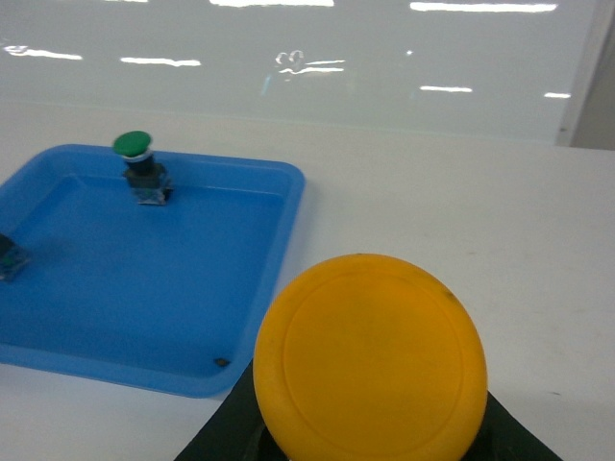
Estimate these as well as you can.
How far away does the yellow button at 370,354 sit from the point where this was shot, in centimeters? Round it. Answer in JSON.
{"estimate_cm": 6}
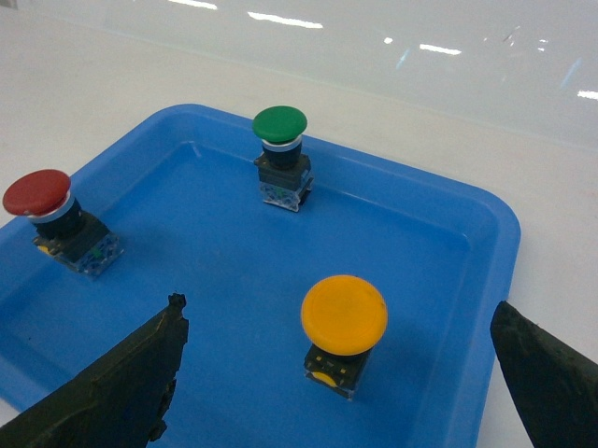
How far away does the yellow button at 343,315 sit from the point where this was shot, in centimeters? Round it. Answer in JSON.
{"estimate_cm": 16}
